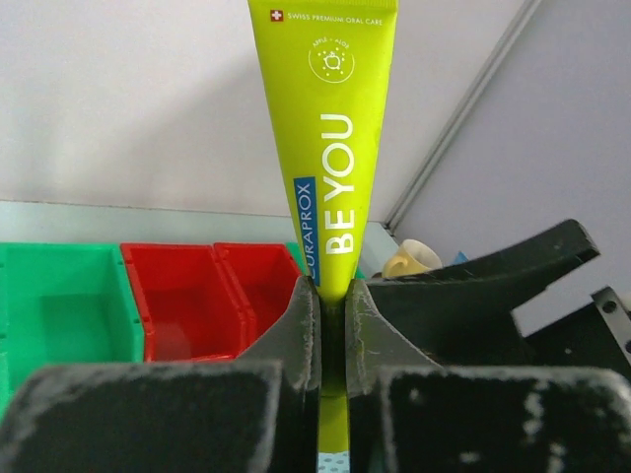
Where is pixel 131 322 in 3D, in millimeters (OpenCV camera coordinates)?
(-192, 91, 459)

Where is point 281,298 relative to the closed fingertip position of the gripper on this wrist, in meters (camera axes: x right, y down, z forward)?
(-0.061, 0.078, 0.526)

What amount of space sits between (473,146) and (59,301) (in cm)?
83.8

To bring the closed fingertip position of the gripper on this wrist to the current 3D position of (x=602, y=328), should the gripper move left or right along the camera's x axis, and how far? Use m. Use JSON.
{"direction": "right", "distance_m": 0.117}

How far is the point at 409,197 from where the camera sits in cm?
106.9

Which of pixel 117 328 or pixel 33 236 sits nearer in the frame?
pixel 117 328

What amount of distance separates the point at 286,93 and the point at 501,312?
151 millimetres

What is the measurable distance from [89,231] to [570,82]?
0.884m

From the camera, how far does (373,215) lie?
1.083 m

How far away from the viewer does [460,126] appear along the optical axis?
96.8 centimetres

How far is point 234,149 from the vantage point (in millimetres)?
761

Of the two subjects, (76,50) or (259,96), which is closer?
(76,50)

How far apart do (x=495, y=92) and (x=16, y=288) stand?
3.010ft

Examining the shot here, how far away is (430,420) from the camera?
0.103 ft

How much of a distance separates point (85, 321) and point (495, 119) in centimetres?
84.8

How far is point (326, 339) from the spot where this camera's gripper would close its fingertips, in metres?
0.058

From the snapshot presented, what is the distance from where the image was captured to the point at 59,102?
58.6cm

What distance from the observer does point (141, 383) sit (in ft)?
0.114

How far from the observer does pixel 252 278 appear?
0.688 meters

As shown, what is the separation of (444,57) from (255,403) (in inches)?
36.55

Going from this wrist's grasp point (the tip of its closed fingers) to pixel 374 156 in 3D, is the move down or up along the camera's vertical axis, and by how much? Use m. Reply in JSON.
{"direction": "up", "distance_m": 0.043}

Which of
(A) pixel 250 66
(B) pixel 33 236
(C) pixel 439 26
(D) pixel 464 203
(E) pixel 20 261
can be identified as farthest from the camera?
(D) pixel 464 203

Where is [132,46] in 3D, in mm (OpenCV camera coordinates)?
(-242, -253, 580)

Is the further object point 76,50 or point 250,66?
point 250,66

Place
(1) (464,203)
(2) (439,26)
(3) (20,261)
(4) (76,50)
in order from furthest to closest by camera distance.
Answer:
1. (1) (464,203)
2. (2) (439,26)
3. (4) (76,50)
4. (3) (20,261)

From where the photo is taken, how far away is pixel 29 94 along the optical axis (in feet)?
1.846

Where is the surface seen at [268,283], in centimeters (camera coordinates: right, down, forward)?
(-7.4, 7.6, 69.8)
